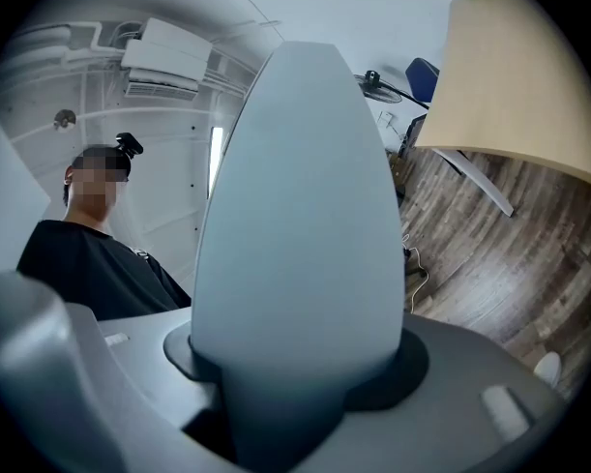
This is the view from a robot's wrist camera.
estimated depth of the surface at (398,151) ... 7.6 ft
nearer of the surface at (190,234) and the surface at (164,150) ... the surface at (164,150)
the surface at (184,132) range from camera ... 5.5 ft
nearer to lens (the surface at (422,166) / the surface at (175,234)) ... the surface at (422,166)
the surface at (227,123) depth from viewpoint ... 7.1 ft
